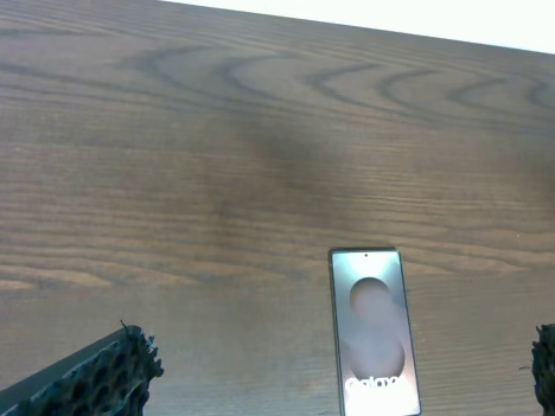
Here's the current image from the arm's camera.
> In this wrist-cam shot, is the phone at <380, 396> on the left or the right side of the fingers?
right
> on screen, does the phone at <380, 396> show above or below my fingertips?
below
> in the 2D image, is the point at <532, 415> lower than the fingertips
yes
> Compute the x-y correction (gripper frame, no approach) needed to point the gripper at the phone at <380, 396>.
right: 0.043 meters / down: 0.239 meters
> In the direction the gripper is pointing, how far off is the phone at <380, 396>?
approximately 0.176 meters
